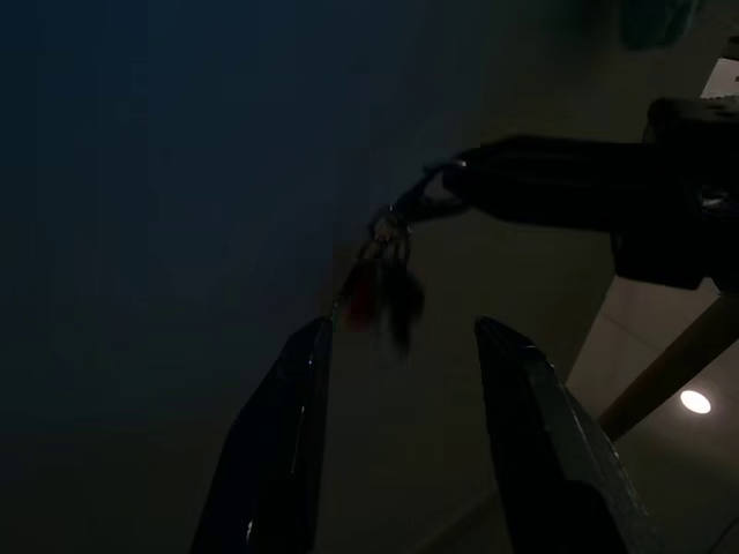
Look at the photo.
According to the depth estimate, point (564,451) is seven centimetres from the camera.
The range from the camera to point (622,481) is six centimetres.
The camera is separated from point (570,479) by six centimetres.
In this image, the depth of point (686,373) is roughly sixty-one centimetres.
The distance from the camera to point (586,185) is fifteen centimetres.
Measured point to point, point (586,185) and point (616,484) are eleven centimetres apart.
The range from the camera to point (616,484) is six centimetres.
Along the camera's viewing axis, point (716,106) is fifteen centimetres out.
